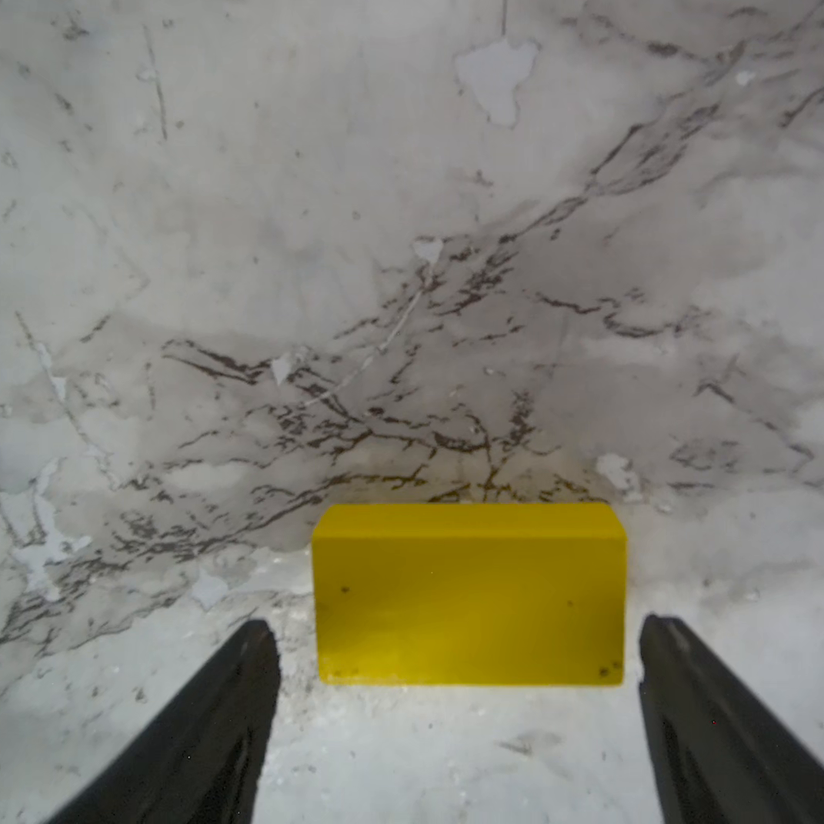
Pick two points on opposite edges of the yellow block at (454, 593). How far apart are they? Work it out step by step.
Physical size ≈ 5.6 cm
Endpoints: (315, 593), (625, 593)
Size in the image = 625 - 315 = 310 px
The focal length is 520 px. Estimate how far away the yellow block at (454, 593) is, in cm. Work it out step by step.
Depth = focal length × physical size / size in the image = 520 × 5.6 / 310 = 9.4 cm
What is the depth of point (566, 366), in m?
0.108
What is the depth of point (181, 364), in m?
0.111
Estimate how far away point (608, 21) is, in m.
0.101
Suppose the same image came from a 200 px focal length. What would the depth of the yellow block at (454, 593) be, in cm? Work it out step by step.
Depth = focal length × physical size / size in the image = 200 × 5.6 / 310 = 3.6 cm
